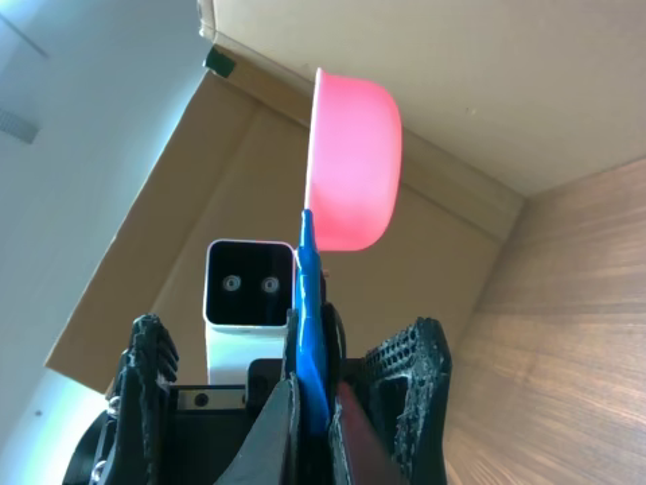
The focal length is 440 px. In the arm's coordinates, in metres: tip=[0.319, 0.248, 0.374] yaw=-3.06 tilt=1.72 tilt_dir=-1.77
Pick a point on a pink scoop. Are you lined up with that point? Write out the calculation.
Pink scoop: pixel (354, 142)
Where the gripper would land if lowered straight down: (314, 402)
Offset right in the image ≈ 0.060 m
Offset up in the image ≈ 0.056 m
Image right, in the arm's axes = (cos(yaw), sin(yaw)) = (cos(-3.06), sin(-3.06)) = (-0.997, -0.082)
Image up, in the arm's axes = (-sin(yaw), cos(yaw)) = (0.082, -0.997)
Move = offset right * image right + offset up * image up = 0.060 * (-0.997, -0.082) + 0.056 * (0.082, -0.997) = (-0.055, -0.061) m
New position = tip + move = (0.319, 0.248) + (-0.055, -0.061) = (0.264, 0.187) m
Length of the move = sqrt((-0.055)^2 + (-0.061)^2) = 0.082 m
Lined up (within 0.02 m)? 0.082 >= 0.02, so no
